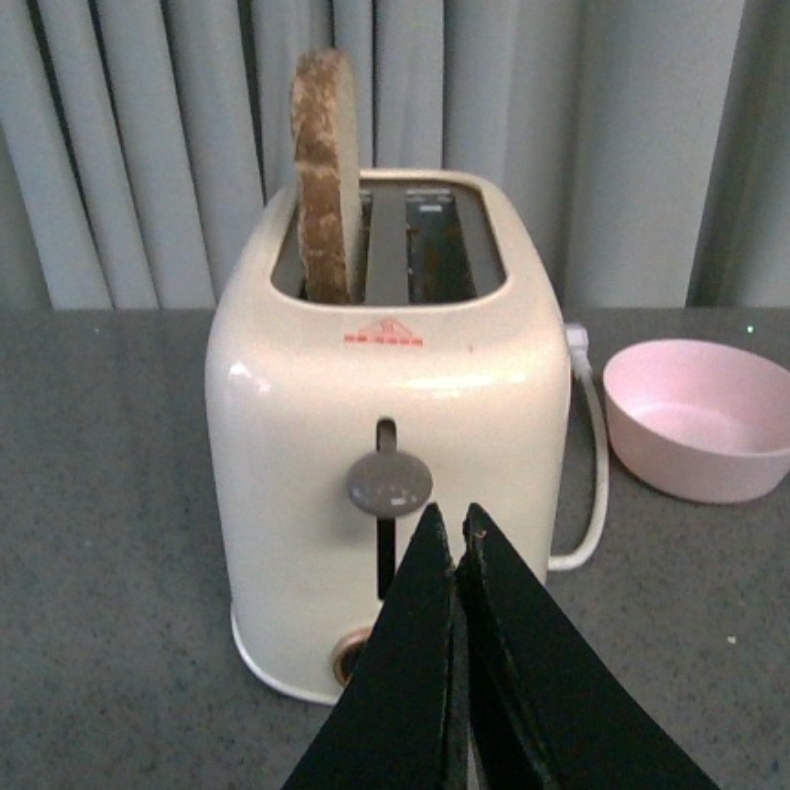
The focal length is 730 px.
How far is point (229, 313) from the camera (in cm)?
24.9
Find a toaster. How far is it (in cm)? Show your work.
Position in the image: (436, 383)
Opposite edges: (213, 452), (567, 411)
Size in the image = √((567 - 213)² + (452 - 411)²) = 356 px
True size ≈ 11.7 cm
Depth = focal length × true size / size in the image = 730 × 11.7 / 356 = 24.0 cm
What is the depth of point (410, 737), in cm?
6.1
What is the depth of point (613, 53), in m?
0.513
